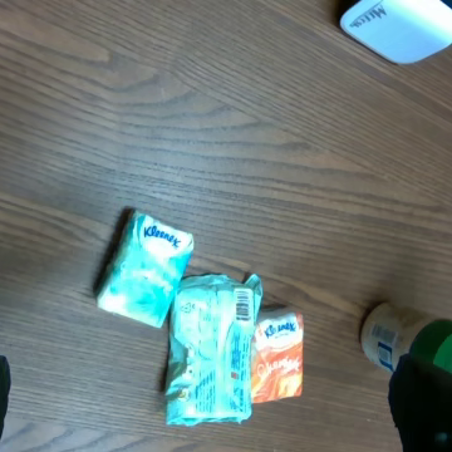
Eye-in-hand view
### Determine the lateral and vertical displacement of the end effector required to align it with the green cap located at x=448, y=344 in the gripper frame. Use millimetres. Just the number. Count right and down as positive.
(203, 154)

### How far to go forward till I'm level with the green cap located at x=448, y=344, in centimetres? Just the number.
17.8

